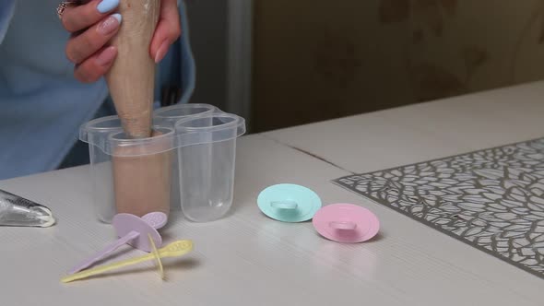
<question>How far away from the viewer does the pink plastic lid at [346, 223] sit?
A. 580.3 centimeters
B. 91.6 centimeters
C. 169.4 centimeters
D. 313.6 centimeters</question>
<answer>B.</answer>
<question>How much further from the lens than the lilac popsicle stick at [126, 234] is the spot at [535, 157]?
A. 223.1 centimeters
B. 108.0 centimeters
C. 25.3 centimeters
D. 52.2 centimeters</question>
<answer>C.</answer>
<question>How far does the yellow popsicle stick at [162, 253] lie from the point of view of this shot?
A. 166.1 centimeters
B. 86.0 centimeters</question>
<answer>B.</answer>
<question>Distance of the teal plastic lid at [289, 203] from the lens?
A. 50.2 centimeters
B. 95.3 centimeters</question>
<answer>B.</answer>
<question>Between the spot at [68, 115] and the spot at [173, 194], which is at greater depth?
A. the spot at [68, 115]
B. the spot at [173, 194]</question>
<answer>A.</answer>
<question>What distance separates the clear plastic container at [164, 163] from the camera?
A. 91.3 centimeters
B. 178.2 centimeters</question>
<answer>A.</answer>
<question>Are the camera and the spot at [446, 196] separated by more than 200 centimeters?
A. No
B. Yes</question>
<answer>A.</answer>
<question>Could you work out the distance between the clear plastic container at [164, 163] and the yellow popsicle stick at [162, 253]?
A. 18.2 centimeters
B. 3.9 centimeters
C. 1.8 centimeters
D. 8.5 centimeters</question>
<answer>D.</answer>
